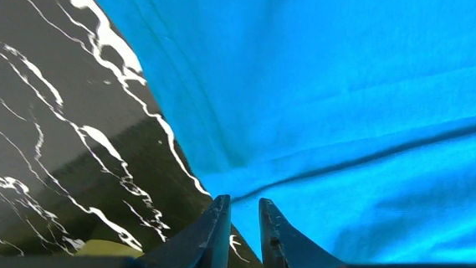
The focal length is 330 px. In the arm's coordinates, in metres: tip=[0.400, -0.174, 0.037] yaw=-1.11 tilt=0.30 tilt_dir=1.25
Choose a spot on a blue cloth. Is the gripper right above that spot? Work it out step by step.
Blue cloth: at (335, 87)
Where the gripper would land: (252, 177)
Error right in the image: about 0.032 m
Error up in the image: about 0.052 m
Image right, in the arm's axes = (cos(yaw), sin(yaw)) = (cos(-1.11), sin(-1.11)) = (0.445, -0.896)
Image up, in the arm's axes = (-sin(yaw), cos(yaw)) = (0.896, 0.445)
Move = error right * image right + error up * image up = 0.032 * (0.445, -0.896) + 0.052 * (0.896, 0.445) = (0.061, -0.006) m
Goal = tip + move = (0.400, -0.174) + (0.061, -0.006) = (0.461, -0.180) m
Length of the move = sqrt(0.061^2 + (-0.006)^2) = 0.061 m
Lined up (within 0.02 m)? 0.061 >= 0.02, so no
